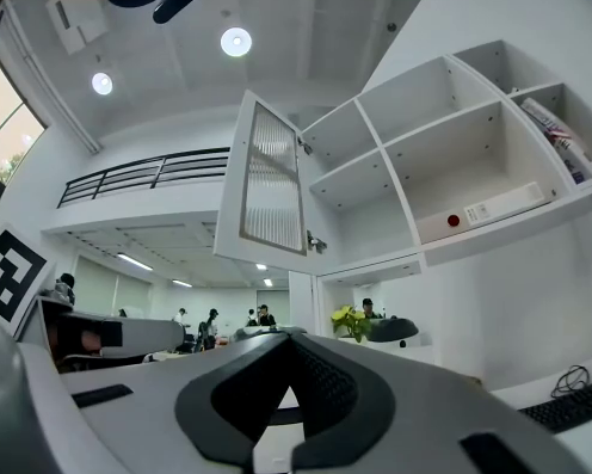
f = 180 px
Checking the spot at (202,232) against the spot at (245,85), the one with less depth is the spot at (202,232).
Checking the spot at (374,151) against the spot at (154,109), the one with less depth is the spot at (374,151).
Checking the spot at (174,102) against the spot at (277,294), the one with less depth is the spot at (174,102).
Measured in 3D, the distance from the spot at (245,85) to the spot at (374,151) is 3.88 metres.
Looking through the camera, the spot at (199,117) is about 2.83 metres away.
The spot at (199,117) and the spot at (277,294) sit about 4.51 metres from each other.
